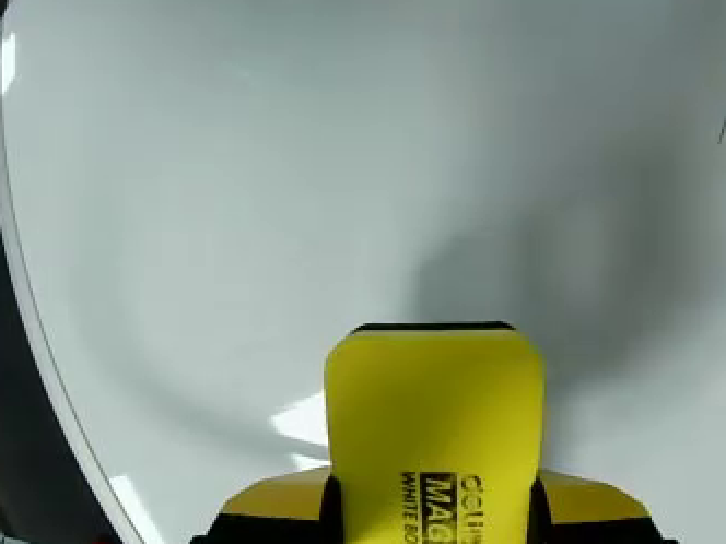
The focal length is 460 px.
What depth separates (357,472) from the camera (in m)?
0.093

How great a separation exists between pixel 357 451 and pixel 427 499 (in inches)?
0.72

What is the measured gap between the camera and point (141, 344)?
19.0cm

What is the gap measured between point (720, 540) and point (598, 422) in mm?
98

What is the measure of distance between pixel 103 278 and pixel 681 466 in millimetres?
265

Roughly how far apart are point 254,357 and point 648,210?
0.524ft

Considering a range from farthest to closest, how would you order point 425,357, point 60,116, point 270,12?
point 60,116 > point 270,12 > point 425,357

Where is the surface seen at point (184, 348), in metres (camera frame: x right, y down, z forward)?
(-0.077, 0.032, 0.184)

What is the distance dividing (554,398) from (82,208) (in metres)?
0.228

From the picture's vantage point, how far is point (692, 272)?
13.9cm

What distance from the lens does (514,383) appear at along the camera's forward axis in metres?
0.088

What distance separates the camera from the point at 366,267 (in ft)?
0.545

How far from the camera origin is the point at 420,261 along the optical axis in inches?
6.37

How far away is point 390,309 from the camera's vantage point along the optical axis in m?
0.164

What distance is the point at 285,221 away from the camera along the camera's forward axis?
6.81 inches

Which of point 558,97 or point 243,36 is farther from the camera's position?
point 243,36

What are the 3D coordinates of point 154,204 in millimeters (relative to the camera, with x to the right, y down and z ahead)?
(-93, -29, 187)

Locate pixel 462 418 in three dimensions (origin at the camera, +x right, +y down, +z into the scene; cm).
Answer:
(2.0, 3.0, 8.9)

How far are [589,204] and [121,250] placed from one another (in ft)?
0.646

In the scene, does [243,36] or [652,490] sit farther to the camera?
[243,36]

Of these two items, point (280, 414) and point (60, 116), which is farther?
point (60, 116)

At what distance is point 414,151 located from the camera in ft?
0.531

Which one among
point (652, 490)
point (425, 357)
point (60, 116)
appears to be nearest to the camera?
point (425, 357)
